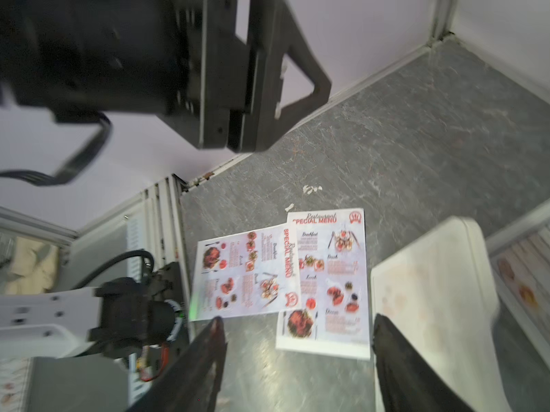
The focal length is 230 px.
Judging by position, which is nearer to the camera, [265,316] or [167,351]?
[265,316]

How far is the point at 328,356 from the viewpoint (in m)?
0.326

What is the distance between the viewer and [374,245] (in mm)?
359

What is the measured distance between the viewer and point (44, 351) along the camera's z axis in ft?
0.923

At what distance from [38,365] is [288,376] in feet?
1.709

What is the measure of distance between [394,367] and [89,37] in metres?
0.145

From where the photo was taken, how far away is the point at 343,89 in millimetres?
531

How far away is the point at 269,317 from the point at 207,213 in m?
0.244

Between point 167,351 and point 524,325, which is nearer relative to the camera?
point 524,325

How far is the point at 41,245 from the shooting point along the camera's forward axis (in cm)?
65.2

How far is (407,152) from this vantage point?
400mm

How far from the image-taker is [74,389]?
462 mm

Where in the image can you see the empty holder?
(434, 285)

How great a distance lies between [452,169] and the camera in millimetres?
359

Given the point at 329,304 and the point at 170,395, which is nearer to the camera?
the point at 170,395

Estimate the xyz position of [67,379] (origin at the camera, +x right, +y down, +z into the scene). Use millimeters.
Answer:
(-378, 298, 475)

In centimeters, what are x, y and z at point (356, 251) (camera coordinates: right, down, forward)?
(13.5, 6.8, 36.6)

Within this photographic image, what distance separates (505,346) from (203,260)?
1.532ft
